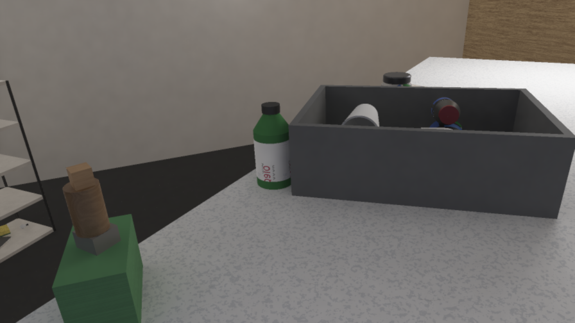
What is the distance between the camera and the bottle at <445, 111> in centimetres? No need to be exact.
66

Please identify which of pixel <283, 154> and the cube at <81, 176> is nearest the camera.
cube at <81, 176>

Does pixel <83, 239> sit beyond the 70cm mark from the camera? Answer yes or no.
no

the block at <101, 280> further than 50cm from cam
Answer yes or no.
no

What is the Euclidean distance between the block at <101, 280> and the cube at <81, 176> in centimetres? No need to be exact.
10

